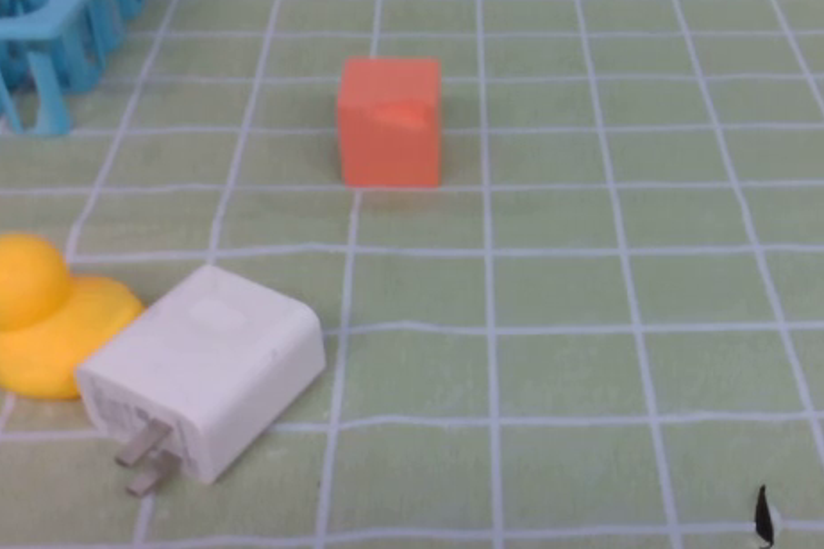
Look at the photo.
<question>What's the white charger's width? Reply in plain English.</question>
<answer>The white charger is roughly 6.7 centimetres across.</answer>
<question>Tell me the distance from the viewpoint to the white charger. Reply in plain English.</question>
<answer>Measured from the camera, the white charger is 31.3 centimetres away.</answer>
